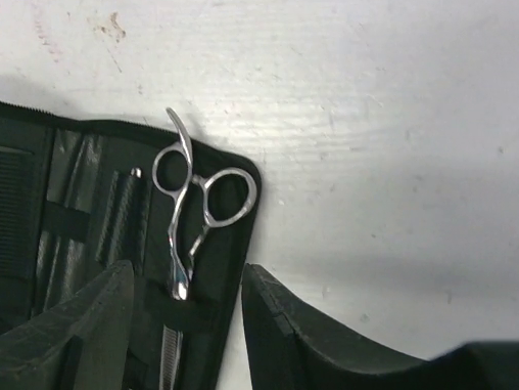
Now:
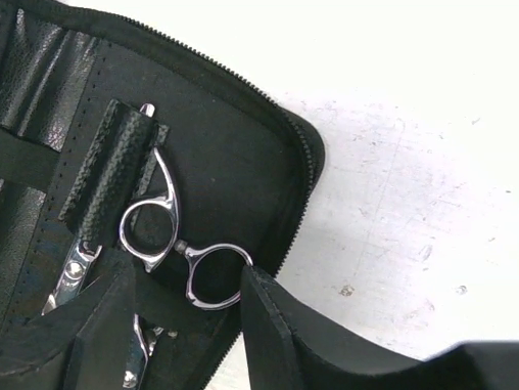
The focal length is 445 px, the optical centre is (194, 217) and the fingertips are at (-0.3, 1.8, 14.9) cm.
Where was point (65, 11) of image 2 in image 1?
[77, 124]
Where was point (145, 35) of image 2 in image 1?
[125, 129]
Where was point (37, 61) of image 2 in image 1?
[68, 158]
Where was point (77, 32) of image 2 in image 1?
[89, 134]
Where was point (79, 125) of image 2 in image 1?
[98, 192]
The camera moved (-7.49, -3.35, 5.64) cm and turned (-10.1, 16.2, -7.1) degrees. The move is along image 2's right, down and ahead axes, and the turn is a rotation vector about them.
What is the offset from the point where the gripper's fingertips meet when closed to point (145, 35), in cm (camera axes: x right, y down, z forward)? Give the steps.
In image 1: (125, 129)
Lens distortion: small
Corrected for the turn = (125, 129) rotated by (10.1, -16.2, 7.1) degrees = (-3, 13)
Parallax in x = -3 − 145 = -148 px
Pixels from centre = -3 − 194 = -197 px
Depth = (focal length × move right − pixels from centre × move ahead) / parallax = (445 × (-7.49) − (-197) × 5.64) / (-148) = (-3333.05 − (-1111.08)) / (-148) = -2221.97 / (-148) = 15.0 cm
Right of the camera = (x − centre x) × depth / focal length = (145 − 194) × 15.0 / 445 = -1.7 cm
Down from the camera = (y − centre y) × depth / focal length = (35 − 217) × 15.0 / 445 = -6.1 cm
Offset = (right, down, depth) − fingertips = (-1.7, -6.1, 15.0) − (-0.3, 1.8, 14.9) = (-1.4, -7.9, 0.1) cm
Would closing now pinch that exact spot? no
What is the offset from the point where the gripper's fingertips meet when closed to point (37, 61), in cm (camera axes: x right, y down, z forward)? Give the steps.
In image 1: (68, 158)
Lens distortion: small
Corrected for the turn = (68, 158) rotated by (10.1, -16.2, 7.1) degrees = (-79, 34)
Parallax in x = -79 − 37 = -116 px
Pixels from centre = -79 − 194 = -273 px
Depth = (focal length × move right − pixels from centre × move ahead) / parallax = (445 × (-7.49) − (-273) × 5.64) / (-116) = (-3333.05 − (-1539.72)) / (-116) = -1793.33 / (-116) = 15.5 cm
Right of the camera = (x − centre x) × depth / focal length = (37 − 194) × 15.5 / 445 = -5.5 cm
Down from the camera = (y − centre y) × depth / focal length = (61 − 217) × 15.5 / 445 = -5.4 cm
Offset = (right, down, depth) − fingertips = (-5.5, -5.4, 15.5) − (-0.3, 1.8, 14.9) = (-5.2, -7.2, 0.6) cm
Would closing now pinch that exact spot? no
